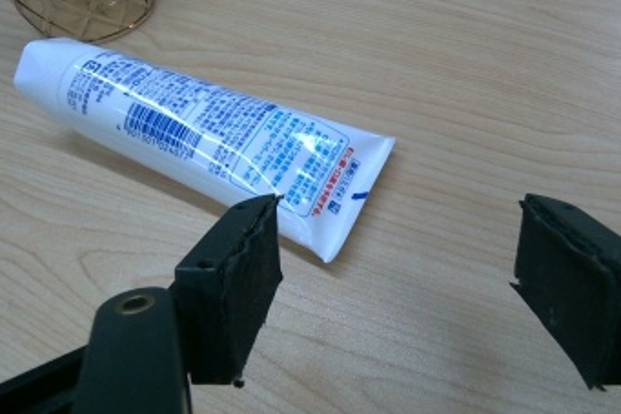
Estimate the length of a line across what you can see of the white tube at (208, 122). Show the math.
Physical size ≈ 14.9 cm
Opposite edges: (47, 40), (363, 202)
Apparent size = √((363 − 47)² + (202 − 40)²) = 355 px
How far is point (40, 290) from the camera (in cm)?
14.5
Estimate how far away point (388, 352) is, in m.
0.129
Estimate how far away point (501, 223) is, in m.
0.154
